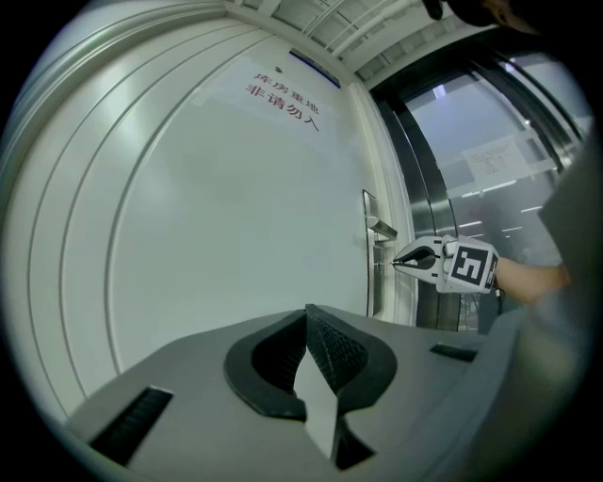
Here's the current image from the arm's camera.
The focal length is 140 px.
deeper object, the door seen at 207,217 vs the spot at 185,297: door seen at 207,217
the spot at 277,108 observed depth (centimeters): 23
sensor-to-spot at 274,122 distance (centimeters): 22
